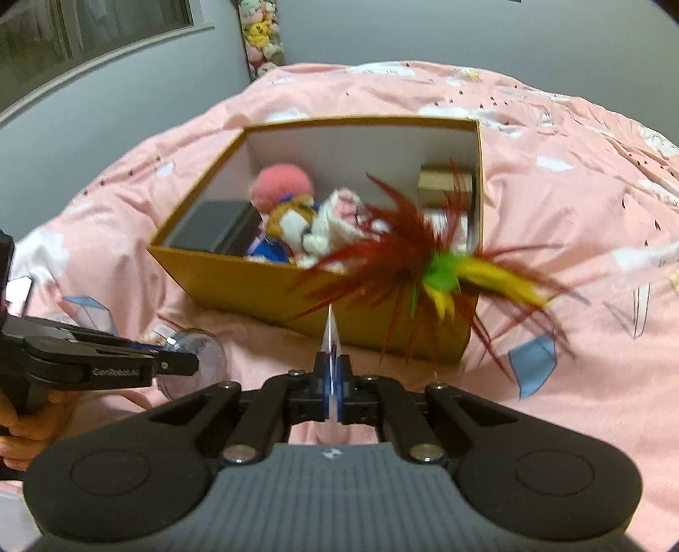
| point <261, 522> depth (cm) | 4 |
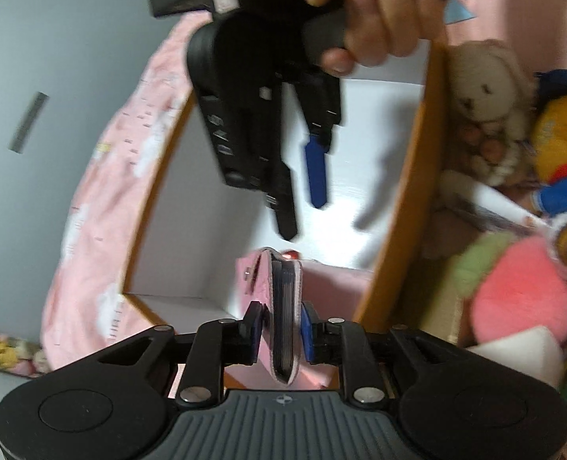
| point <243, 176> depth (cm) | 16 |
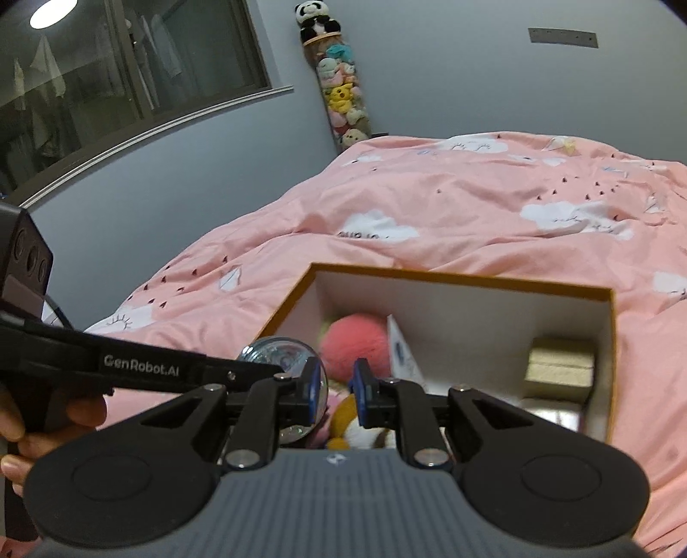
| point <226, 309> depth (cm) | 39 |
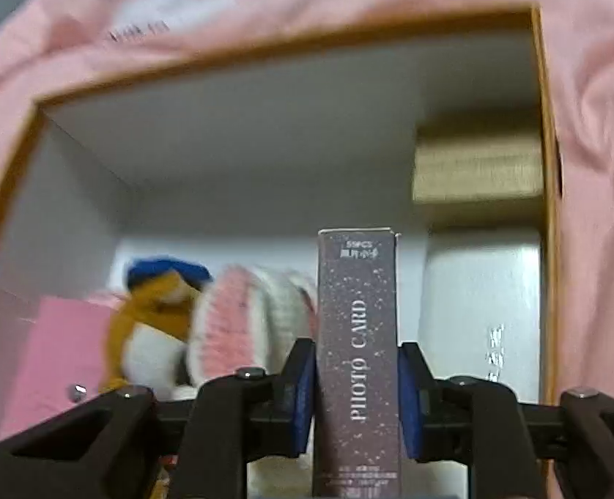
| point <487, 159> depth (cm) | 23 |
